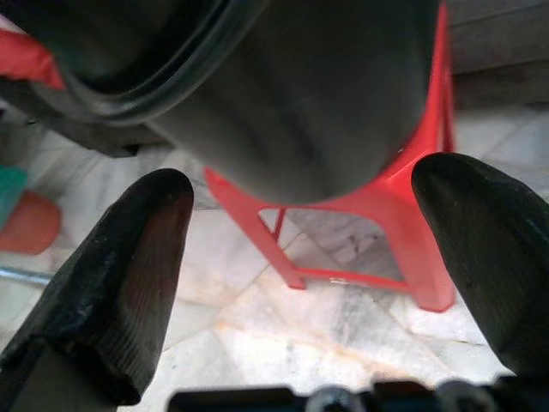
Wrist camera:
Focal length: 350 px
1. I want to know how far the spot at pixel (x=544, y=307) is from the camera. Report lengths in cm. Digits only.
5.9
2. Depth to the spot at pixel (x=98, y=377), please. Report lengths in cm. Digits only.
6.5
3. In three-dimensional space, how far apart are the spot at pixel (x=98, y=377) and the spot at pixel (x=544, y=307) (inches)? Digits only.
3.2
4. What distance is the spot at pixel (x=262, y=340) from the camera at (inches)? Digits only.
29.5
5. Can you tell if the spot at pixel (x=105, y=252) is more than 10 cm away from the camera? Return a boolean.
False
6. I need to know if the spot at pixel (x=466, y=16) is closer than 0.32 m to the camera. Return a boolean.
False
